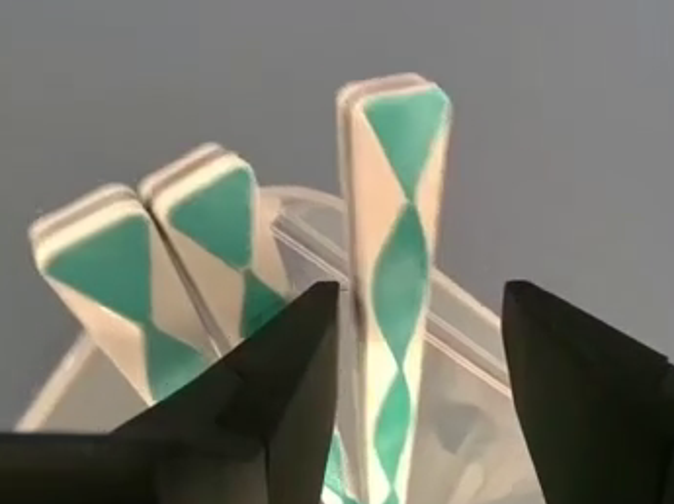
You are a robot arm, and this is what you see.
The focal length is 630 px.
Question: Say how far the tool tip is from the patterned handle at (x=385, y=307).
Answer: 1.7 cm

